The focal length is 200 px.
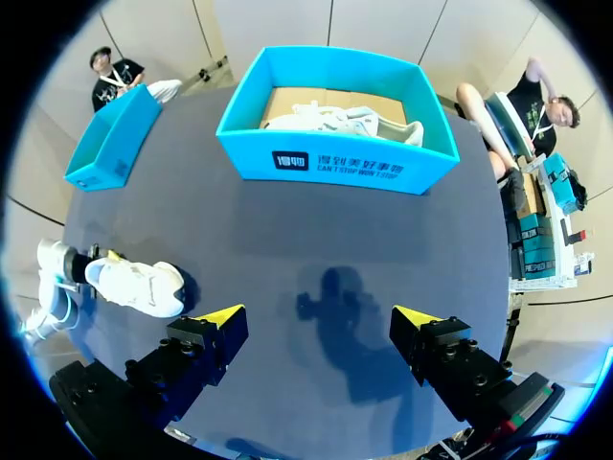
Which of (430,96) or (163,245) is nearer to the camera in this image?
(430,96)

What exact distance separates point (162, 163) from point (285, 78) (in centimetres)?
38.4

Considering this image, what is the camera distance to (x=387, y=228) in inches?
14.26

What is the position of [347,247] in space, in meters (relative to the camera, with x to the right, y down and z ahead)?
(0.048, 0.021, 0.351)

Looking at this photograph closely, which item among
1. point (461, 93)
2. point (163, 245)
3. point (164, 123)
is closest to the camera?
point (163, 245)

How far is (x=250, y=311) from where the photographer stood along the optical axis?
0.318m

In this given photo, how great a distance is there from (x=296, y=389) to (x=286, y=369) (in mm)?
48

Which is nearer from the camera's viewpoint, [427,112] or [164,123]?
[427,112]

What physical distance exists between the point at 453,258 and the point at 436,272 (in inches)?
2.25

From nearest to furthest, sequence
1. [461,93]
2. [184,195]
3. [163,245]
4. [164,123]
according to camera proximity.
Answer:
[163,245], [184,195], [164,123], [461,93]

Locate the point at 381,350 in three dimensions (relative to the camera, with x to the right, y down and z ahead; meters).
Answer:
(0.113, 0.208, 0.313)

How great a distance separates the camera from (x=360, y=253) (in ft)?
1.148

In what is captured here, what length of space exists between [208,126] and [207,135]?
0.036 meters

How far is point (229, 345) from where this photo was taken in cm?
8.1

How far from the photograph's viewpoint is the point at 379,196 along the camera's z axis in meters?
0.376

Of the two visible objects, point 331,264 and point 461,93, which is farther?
point 461,93

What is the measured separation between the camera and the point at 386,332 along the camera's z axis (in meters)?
0.321

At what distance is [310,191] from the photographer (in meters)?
0.371

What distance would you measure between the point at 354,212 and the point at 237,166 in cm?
22.9

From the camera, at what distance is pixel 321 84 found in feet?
1.372

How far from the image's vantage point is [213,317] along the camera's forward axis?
0.274ft

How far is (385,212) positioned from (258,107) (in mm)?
348

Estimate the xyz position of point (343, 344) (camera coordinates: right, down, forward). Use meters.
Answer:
(0.041, 0.189, 0.314)
